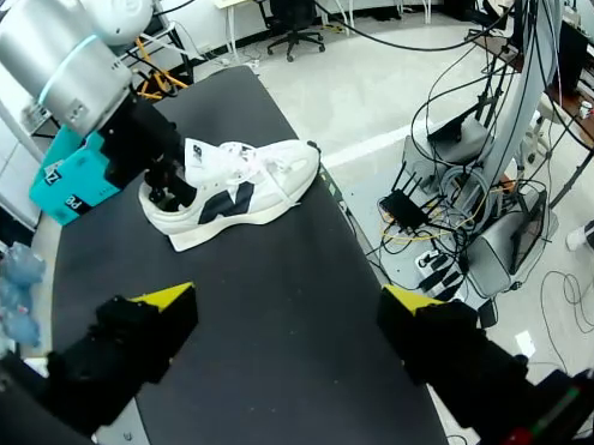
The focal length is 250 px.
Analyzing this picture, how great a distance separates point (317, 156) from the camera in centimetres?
38.2

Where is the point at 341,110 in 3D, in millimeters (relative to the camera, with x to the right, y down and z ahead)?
(327, -793, 1671)

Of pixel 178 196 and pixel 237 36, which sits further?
pixel 237 36

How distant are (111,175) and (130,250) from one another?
21.8 centimetres

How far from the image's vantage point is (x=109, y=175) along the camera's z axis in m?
0.25

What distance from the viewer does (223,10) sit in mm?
2166

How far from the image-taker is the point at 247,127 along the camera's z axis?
52.1 centimetres

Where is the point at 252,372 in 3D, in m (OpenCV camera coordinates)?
(-0.054, 0.195, 0.282)

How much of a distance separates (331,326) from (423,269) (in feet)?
2.42

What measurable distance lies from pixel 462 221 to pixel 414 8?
417.0 centimetres

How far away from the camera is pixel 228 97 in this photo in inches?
24.09

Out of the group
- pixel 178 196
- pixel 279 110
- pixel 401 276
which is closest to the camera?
pixel 178 196

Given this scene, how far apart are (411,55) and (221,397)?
2874 millimetres

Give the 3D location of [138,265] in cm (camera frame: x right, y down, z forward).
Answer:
(-28.6, 8.5, 39.1)

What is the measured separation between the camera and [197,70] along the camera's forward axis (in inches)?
103.07

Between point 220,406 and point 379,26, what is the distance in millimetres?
3757

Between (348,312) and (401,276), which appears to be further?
(401,276)

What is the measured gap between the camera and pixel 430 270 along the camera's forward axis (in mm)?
871

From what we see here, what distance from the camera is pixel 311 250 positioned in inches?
13.97

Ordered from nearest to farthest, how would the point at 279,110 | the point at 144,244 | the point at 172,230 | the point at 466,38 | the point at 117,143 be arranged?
the point at 117,143
the point at 172,230
the point at 144,244
the point at 279,110
the point at 466,38

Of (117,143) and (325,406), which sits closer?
(117,143)

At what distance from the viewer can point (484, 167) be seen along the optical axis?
76.2 cm

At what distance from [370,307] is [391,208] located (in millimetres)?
831
